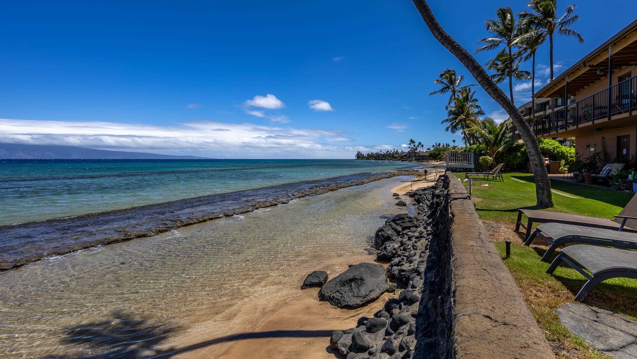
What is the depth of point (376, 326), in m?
4.07
